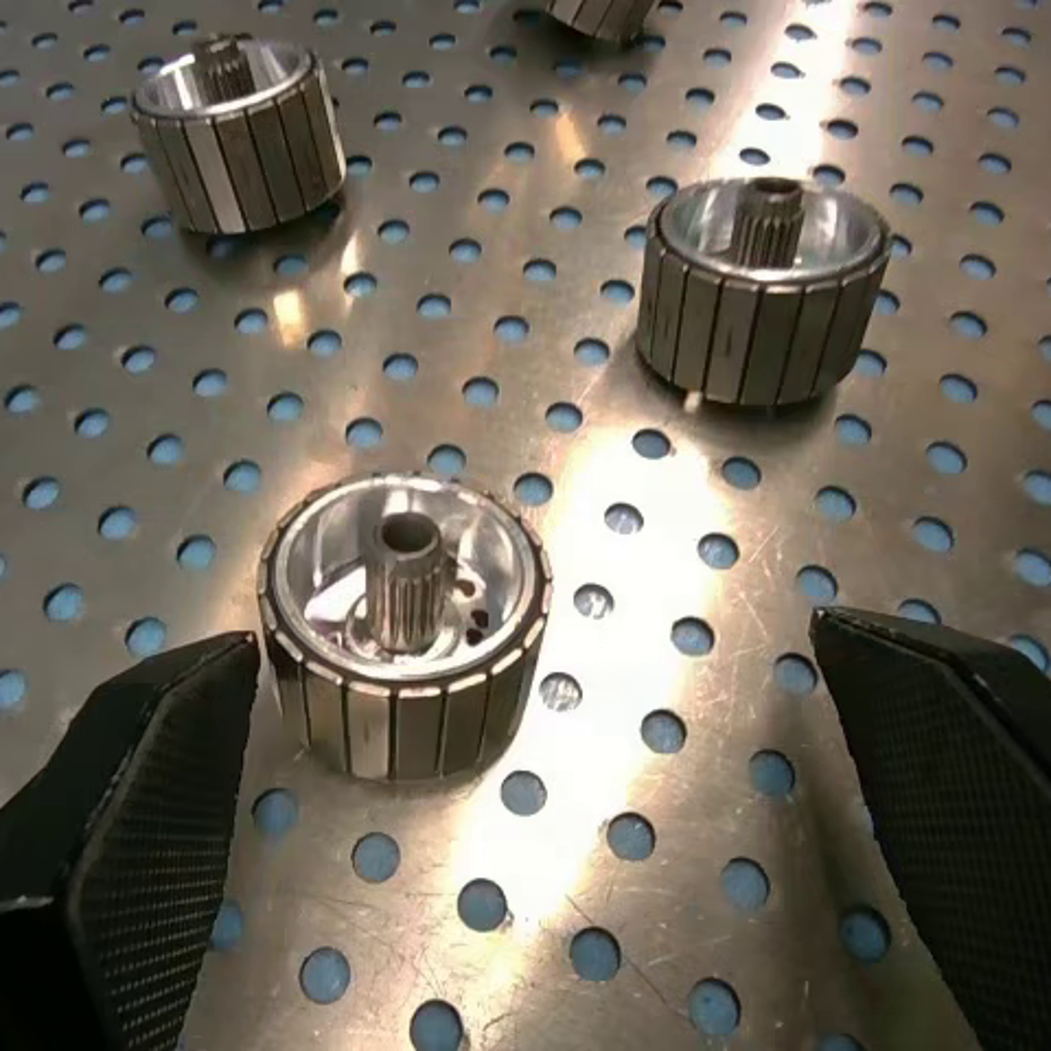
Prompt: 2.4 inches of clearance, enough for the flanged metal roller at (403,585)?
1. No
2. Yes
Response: 2.

